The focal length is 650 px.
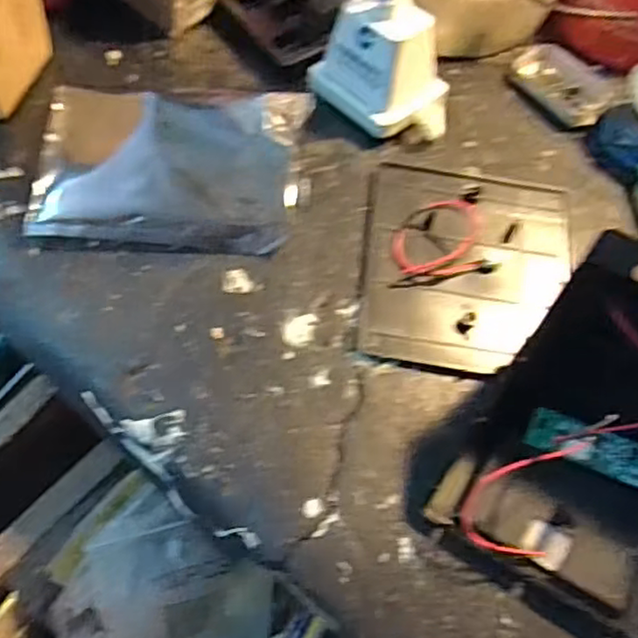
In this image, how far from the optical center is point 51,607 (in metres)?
0.304

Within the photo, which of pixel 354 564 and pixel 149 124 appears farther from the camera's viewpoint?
pixel 149 124

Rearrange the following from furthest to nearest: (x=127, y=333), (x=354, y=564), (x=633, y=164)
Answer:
(x=633, y=164) > (x=127, y=333) > (x=354, y=564)

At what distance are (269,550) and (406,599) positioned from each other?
0.180 ft

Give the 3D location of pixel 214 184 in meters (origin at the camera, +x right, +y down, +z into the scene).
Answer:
(-0.051, -0.063, 0.310)

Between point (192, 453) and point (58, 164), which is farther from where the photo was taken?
point (58, 164)

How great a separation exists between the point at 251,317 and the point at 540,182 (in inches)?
6.52

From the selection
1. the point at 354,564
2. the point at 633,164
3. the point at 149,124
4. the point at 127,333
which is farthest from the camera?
the point at 633,164

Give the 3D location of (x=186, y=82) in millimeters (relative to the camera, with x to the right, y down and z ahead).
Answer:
(-74, -127, 359)

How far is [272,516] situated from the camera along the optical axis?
25.0cm

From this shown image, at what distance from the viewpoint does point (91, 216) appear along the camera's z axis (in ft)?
0.980

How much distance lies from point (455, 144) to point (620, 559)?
0.700 ft

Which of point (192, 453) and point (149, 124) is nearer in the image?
point (192, 453)

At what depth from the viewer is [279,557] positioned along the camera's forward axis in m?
0.245

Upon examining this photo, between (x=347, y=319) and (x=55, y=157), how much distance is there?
161 mm

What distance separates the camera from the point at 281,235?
0.309m

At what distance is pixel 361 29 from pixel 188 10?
104 millimetres

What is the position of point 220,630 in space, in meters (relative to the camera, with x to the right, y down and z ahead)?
(-0.052, 0.162, 0.318)

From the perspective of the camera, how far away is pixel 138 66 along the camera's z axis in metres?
0.362

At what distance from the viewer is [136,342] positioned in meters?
0.281

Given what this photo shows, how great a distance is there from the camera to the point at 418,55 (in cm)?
33.6

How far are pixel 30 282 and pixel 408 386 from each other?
18.0 cm

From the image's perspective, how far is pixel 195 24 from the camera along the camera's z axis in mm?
381
